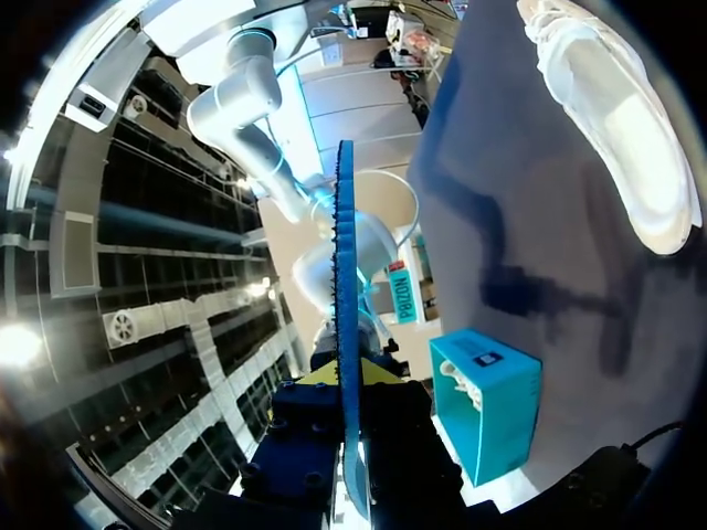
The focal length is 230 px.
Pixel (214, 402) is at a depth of three hundred ninety-nine centimetres.
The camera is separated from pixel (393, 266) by one hundred eighty centimetres.
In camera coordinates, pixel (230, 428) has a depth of four hundred twelve centimetres.
